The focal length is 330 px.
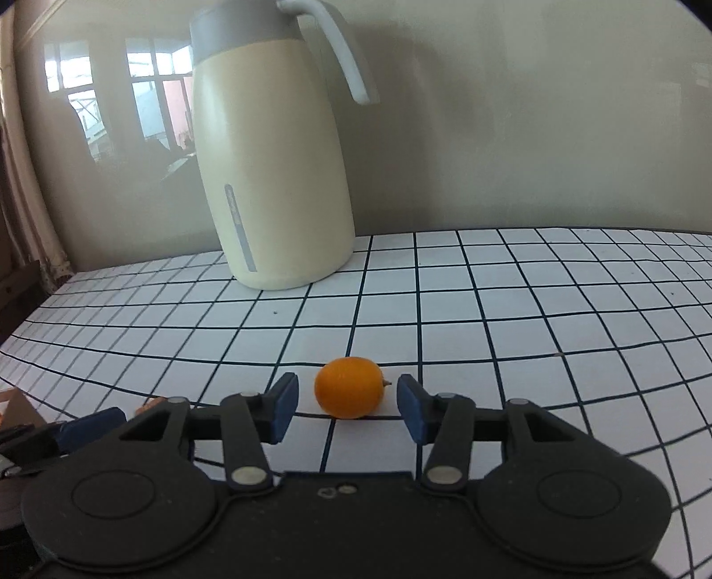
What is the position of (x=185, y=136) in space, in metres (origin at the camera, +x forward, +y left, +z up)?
(0.359, 0.213, 0.216)

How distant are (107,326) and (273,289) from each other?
0.669ft

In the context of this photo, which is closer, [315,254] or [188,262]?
[315,254]

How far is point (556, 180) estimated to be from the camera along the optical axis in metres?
0.318

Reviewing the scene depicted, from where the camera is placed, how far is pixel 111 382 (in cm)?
21.9

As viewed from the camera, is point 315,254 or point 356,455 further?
point 315,254

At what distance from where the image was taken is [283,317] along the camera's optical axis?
0.263m

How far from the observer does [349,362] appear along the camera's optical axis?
16.5cm

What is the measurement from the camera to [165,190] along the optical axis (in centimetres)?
40.5

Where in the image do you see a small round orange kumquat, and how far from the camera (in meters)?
(349, 393), 0.158 meters

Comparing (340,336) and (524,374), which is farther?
(340,336)

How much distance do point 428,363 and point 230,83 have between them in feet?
0.812

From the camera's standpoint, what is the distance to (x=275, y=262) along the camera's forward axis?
276 millimetres

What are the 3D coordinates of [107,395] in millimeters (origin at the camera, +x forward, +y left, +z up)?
(208, 194, -75)

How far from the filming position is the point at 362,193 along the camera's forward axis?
37.2 centimetres

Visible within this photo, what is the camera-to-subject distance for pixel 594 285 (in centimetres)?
22.7

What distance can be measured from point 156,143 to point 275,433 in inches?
17.73

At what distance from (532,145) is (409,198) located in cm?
16.4
